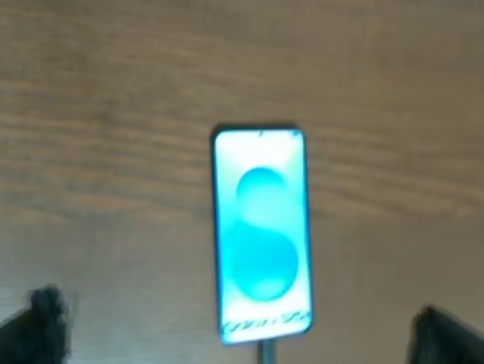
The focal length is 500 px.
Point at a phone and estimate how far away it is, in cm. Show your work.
Pixel: (265, 285)
Endpoints: (258, 127), (266, 338)
Span in the image = √((266 − 258)² + (338 − 127)²) = 211 px
Actual span ≈ 15.9 cm
Depth = focal length × actual span ÷ span in the image = 500 × 15.9 ÷ 211 = 37.7 cm
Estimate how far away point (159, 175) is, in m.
0.355
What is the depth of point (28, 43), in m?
0.327
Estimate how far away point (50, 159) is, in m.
0.329
